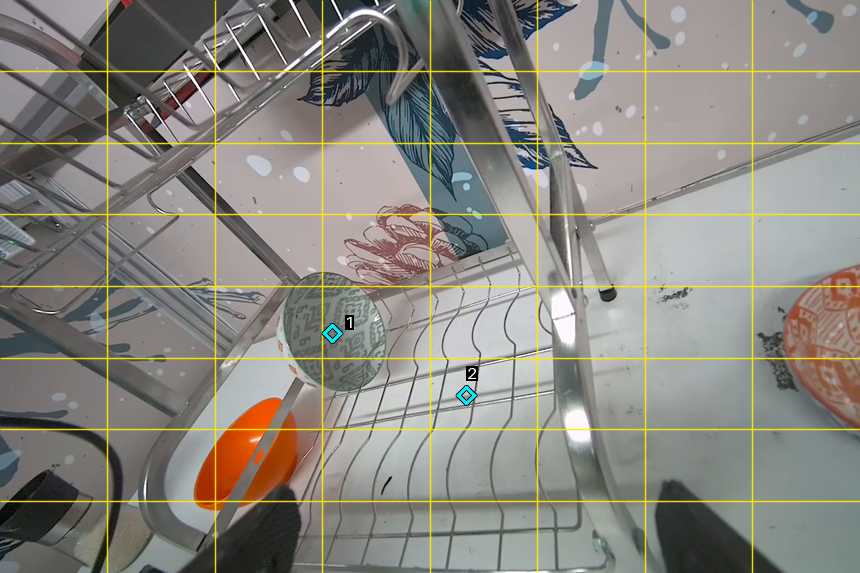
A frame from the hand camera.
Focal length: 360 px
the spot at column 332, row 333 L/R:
left
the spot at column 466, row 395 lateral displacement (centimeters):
left: 0.9
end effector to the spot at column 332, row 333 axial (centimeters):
28.7
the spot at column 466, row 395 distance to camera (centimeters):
36.4
